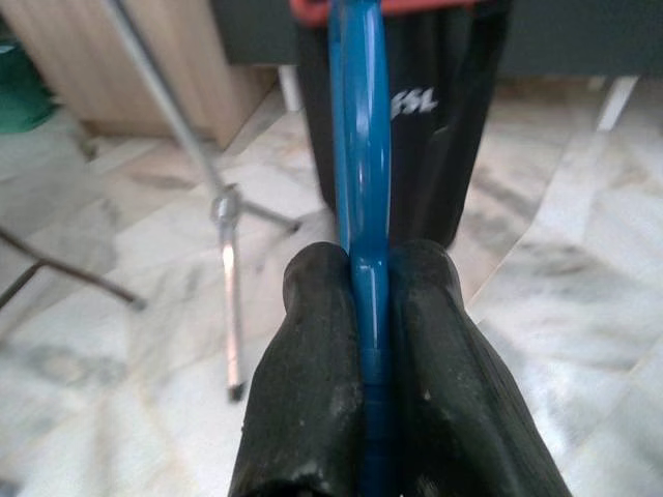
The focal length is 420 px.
Find the depth of the spot at pixel 580,232. Roughly is fine. Tell me briefly.
I'd estimate 38 inches.
Compute the depth of the spot at pixel 178,40 in camera coordinates. Roughly is fine. Tell me briefly.
I'd estimate 41 inches.
Now find how far the spot at pixel 535,199 is from the spot at pixel 202,342. Roughly is fine. Tell me briefly.
About 34 inches.
Tell me if the spot at pixel 202,342 is beyond 20 inches from the camera. Write 1 for yes and 0 for no.
1
what depth is the spot at pixel 613,297 at
Roughly is fine. Tell me briefly.
About 33 inches from the camera.
Distance, the spot at pixel 178,40 to the spot at pixel 292,323? Roughly is fine. Tell me briefly.
About 46 inches, straight-line.
Of the two, the spot at pixel 292,323 and the spot at pixel 535,199, which one is farther back? Tell me briefly.
The spot at pixel 535,199 lies farther out.
What is the distance between the camera and the spot at pixel 354,214? Roughly is fine. Tell me briefly.
I'd say 3 inches.
